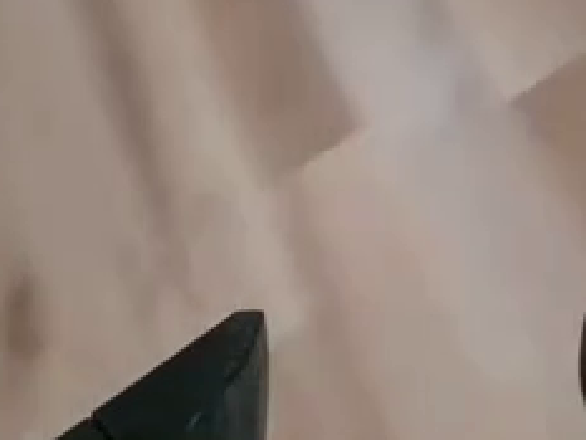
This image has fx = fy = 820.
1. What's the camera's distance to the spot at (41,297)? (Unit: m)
approximately 0.318 m
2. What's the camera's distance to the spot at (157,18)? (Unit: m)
approximately 0.329 m
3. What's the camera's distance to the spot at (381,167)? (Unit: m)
approximately 0.265 m
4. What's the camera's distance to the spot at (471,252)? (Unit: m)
approximately 0.243 m
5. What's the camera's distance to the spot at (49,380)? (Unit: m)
approximately 0.306 m
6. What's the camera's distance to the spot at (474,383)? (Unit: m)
approximately 0.232 m
